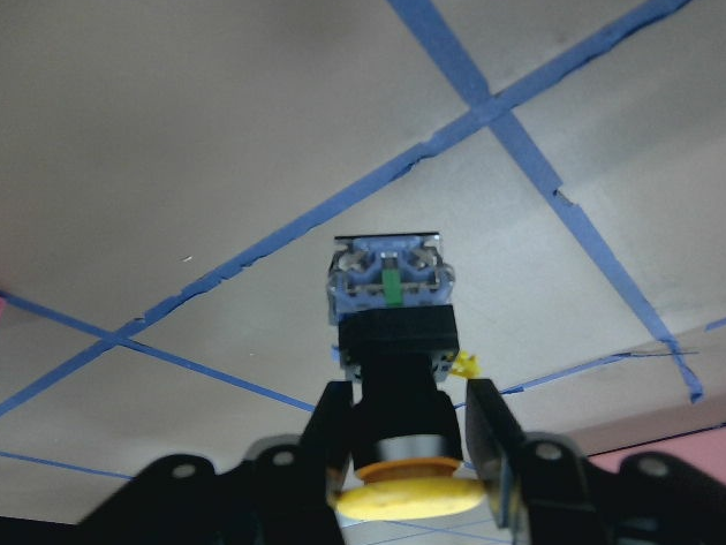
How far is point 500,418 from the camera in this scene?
12.5 centimetres

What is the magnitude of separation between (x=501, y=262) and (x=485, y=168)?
0.067m

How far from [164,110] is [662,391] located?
414 mm

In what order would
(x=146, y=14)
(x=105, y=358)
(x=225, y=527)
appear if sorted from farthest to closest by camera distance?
(x=105, y=358)
(x=146, y=14)
(x=225, y=527)

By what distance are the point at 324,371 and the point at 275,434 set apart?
0.129m

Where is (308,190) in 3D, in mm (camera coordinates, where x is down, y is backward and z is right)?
(-33, -217, -22)

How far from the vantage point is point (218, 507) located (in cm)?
10.0

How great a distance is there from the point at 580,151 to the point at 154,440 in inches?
15.64

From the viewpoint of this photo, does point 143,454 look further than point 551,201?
Yes

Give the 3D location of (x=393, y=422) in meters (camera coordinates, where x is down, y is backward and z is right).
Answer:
(0.037, -0.132, 0.008)

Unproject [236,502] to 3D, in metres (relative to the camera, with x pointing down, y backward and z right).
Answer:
(0.044, -0.103, -0.024)

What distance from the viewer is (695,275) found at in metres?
0.285

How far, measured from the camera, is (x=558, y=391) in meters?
0.410

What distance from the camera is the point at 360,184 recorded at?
21.6 centimetres

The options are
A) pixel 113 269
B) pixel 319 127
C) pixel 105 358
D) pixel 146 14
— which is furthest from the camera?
pixel 105 358

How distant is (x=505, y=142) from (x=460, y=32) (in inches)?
1.98

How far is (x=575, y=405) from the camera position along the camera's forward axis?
436mm

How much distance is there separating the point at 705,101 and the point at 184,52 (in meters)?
0.179

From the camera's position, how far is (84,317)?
11.25 inches

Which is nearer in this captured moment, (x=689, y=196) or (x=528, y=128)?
(x=528, y=128)

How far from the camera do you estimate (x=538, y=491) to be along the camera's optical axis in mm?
93

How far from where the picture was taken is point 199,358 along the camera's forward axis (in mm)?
332
